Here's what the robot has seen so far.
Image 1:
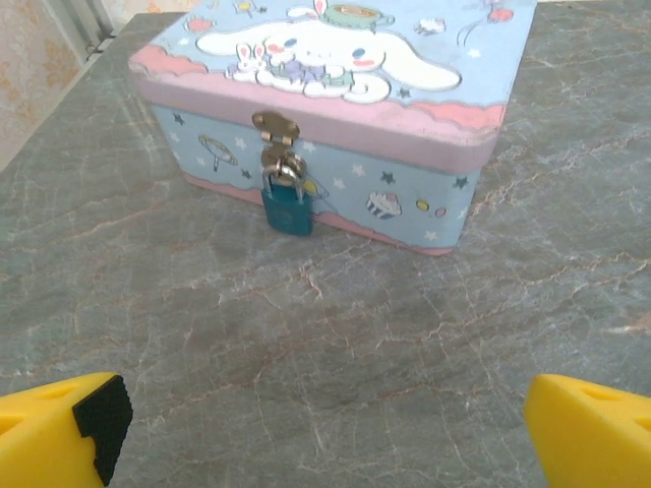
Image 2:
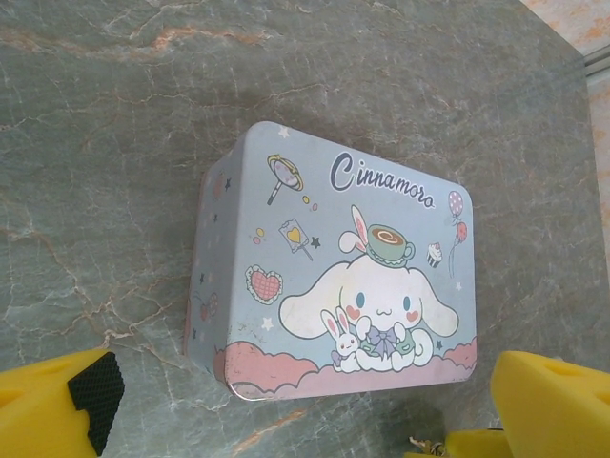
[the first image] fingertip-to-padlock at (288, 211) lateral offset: left by 19 mm
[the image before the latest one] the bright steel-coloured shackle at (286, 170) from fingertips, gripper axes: left by 19 mm, then up by 23 mm, then forward by 111 mm
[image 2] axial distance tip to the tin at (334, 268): 94 mm
